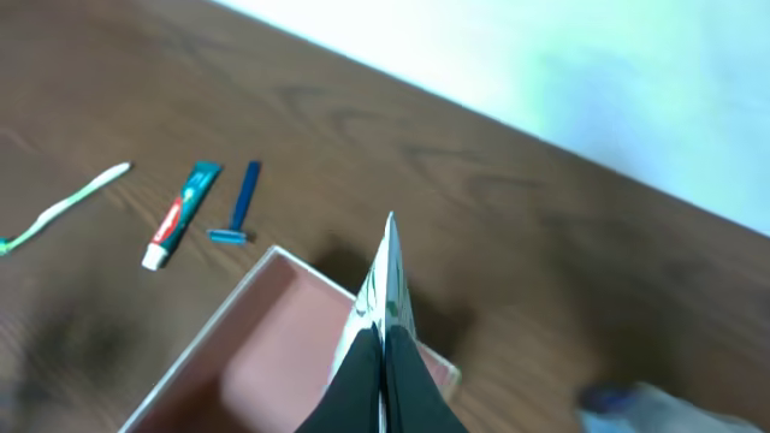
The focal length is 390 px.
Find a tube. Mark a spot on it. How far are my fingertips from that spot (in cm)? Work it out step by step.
Where the fingertips would meet: at (380, 358), depth ≈ 9.5 cm
Tube: at (164, 242), depth ≈ 43.7 cm
Forward = object depth − fingertip depth = 43.7 − 9.5 = 34.2 cm
Right of the fingertips ≈ -24.5 cm
Down from the fingertips ≈ -0.4 cm
Straight-line distance = √(forward² + right² + down²) = √(34.2² + (-24.5)² + (-0.4)²) = 42.1 cm
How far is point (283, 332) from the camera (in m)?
0.41
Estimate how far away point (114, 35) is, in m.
0.61
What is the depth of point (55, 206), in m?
0.47
